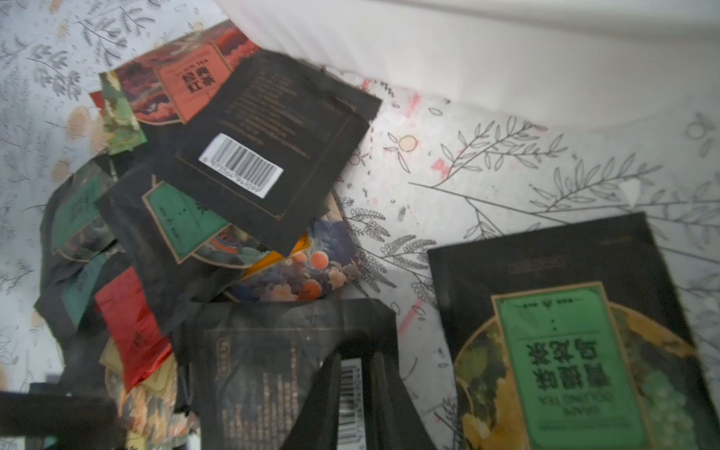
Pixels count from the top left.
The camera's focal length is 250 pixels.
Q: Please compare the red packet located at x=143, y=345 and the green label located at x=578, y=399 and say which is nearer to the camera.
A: the green label
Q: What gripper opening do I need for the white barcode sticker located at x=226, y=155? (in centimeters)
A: 1.6 cm
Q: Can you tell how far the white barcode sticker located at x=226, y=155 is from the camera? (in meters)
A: 0.116 m
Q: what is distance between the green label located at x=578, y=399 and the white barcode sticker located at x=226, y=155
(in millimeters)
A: 164 mm
